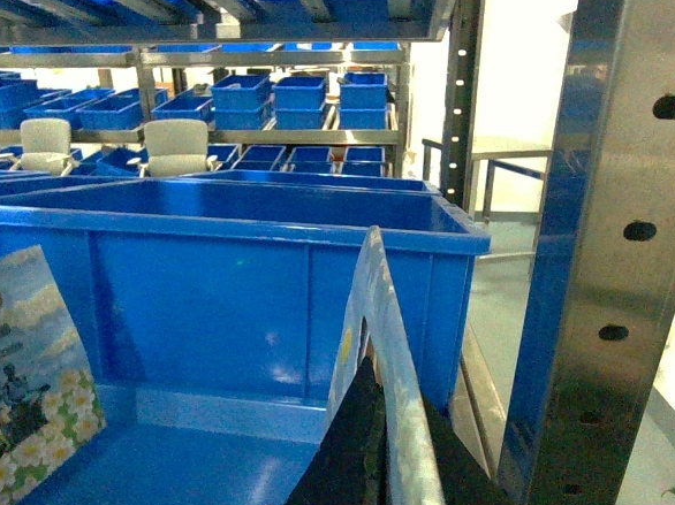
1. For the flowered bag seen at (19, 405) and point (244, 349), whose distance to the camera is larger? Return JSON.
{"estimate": "point (244, 349)"}
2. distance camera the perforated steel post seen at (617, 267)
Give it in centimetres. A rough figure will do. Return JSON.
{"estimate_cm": 20}
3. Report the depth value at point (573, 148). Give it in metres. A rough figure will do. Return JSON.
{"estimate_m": 0.20}
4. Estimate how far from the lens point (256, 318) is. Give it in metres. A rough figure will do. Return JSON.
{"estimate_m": 0.38}
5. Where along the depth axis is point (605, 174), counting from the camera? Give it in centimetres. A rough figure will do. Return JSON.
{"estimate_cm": 19}
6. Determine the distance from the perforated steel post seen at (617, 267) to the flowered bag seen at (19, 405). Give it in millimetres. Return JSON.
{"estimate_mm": 360}
